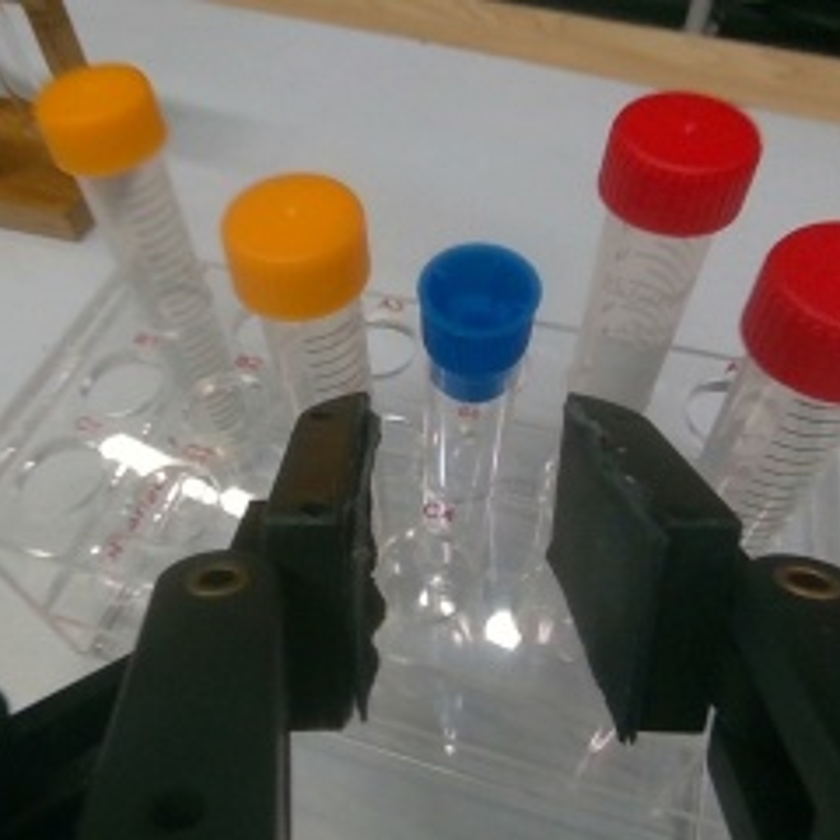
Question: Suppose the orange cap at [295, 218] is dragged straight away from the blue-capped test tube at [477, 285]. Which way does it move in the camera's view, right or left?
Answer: left

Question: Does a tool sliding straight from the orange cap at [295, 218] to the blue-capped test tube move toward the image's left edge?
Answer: no

